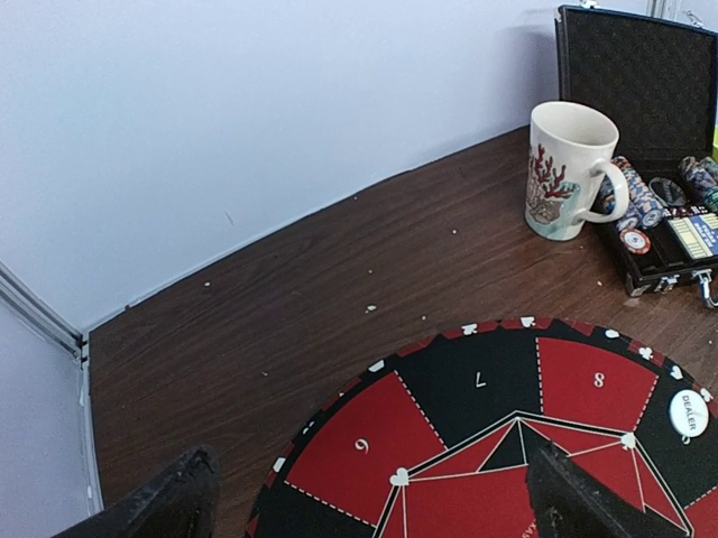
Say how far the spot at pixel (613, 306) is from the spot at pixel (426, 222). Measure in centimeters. 23.8
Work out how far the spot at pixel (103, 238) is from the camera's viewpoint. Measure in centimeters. 38.3
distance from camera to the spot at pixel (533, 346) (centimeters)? 33.0
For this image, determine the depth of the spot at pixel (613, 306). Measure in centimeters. 34.1
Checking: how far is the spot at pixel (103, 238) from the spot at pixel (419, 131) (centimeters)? 44.0
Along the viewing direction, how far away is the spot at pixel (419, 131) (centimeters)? 49.9
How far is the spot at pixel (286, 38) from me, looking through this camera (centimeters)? 33.7
